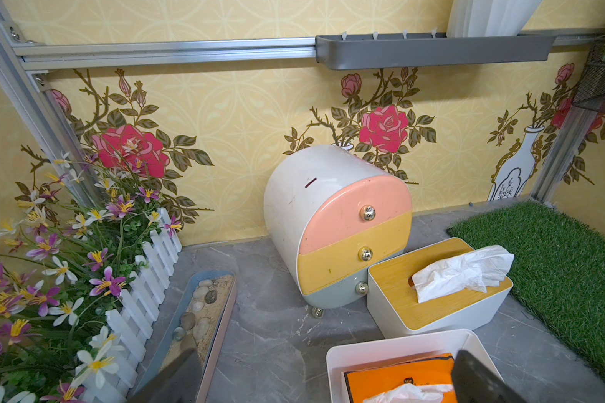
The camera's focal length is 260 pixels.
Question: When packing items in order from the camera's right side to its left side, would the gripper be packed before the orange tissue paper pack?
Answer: No

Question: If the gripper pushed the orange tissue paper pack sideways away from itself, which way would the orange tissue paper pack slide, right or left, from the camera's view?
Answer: Right

